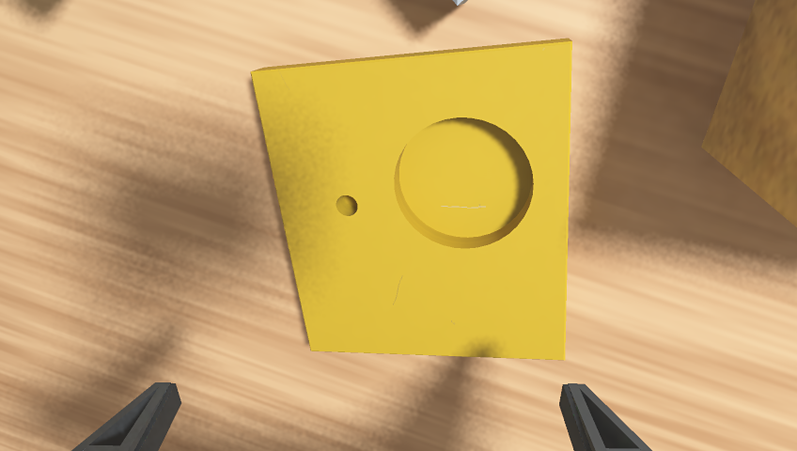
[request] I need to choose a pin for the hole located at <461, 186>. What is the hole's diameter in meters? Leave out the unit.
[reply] 0.037
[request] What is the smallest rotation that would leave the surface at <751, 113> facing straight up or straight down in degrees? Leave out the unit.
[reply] 90
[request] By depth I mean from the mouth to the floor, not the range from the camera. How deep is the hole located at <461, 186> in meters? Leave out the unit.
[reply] 0.007
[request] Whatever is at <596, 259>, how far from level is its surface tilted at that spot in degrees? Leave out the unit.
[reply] 0
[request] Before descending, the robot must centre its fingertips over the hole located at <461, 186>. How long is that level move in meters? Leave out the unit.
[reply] 0.038
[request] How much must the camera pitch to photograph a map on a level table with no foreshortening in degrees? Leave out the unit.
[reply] 27
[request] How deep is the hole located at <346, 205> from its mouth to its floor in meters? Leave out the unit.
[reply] 0.007
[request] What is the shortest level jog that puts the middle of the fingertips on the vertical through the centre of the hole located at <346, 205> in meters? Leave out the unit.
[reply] 0.032
